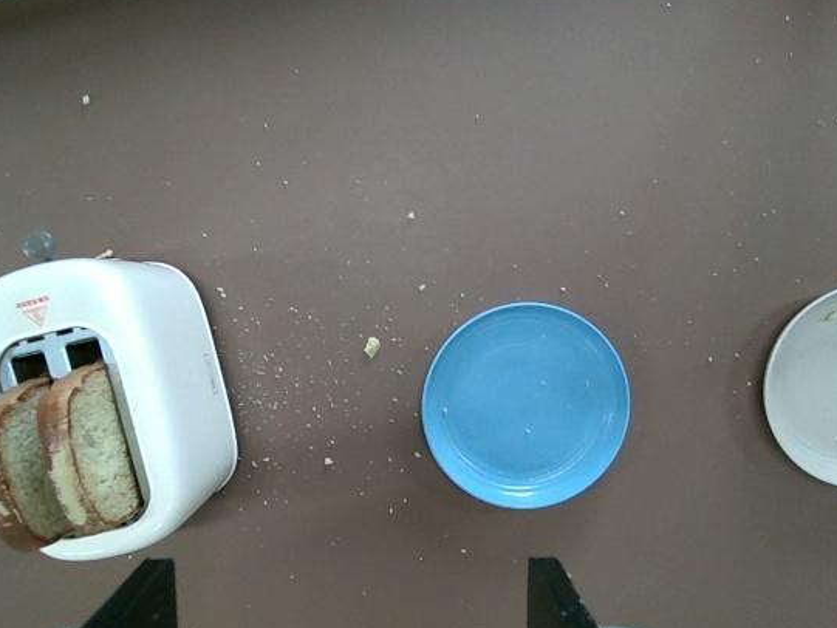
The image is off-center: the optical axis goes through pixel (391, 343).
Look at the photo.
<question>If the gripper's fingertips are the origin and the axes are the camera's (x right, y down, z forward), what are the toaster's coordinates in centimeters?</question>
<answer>[-23.2, -8.1, 26.1]</answer>
